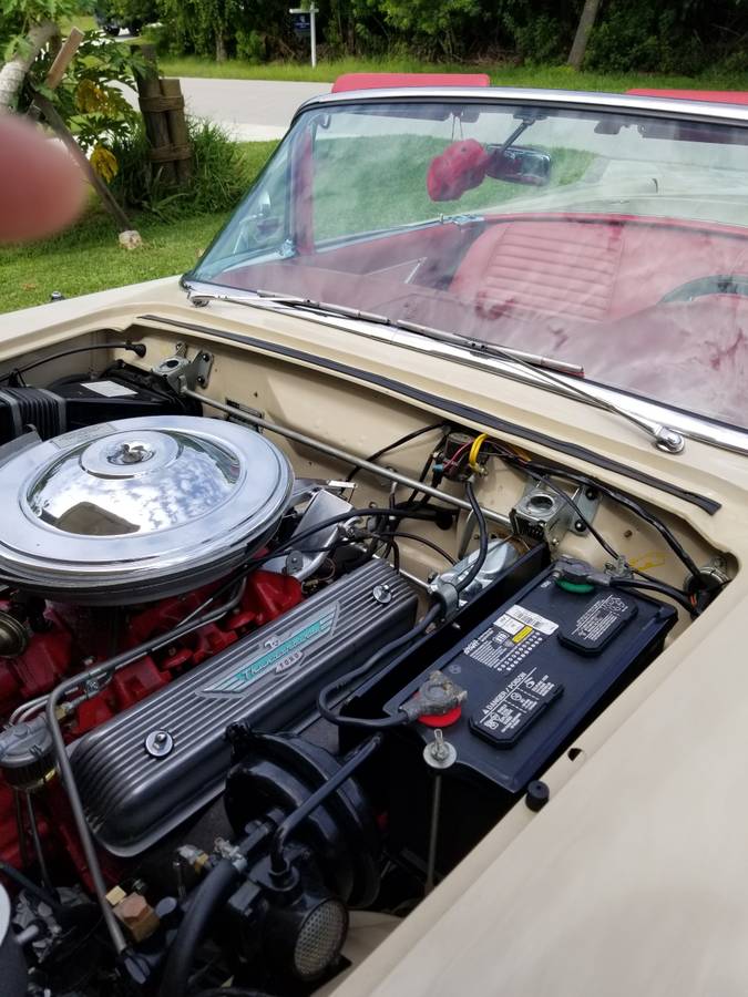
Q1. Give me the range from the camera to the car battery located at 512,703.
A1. Looks like 121.2 cm.

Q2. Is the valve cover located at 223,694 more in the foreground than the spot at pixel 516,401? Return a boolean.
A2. True

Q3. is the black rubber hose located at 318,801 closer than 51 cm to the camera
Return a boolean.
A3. False

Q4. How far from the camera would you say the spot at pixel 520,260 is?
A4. Maybe 177.9 cm.

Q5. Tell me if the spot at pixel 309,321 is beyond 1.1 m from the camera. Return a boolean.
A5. True

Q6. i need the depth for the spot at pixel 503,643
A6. It's 129.4 cm away.

